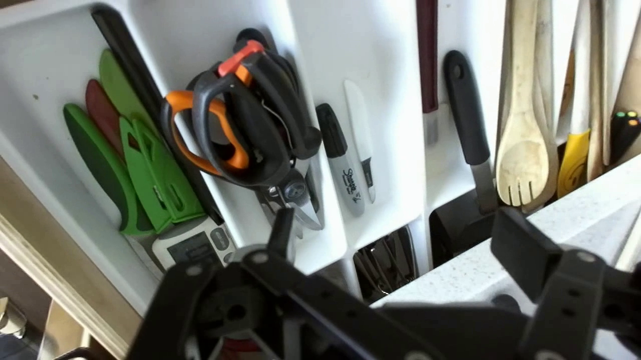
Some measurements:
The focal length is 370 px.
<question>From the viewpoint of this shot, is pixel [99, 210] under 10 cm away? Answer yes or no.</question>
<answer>no</answer>
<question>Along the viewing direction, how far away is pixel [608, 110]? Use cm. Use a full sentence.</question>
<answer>In this image, the depth of pixel [608, 110] is roughly 42.3 cm.</answer>
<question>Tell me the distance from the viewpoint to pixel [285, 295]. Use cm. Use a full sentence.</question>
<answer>The distance between the lens and pixel [285, 295] is 9.3 cm.</answer>
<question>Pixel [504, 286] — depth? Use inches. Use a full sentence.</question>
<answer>From the lens, pixel [504, 286] is about 12.4 in away.</answer>
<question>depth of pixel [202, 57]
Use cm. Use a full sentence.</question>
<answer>Seen from the camera, pixel [202, 57] lies at a depth of 26.7 cm.</answer>
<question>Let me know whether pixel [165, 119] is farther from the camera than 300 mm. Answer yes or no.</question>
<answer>no</answer>
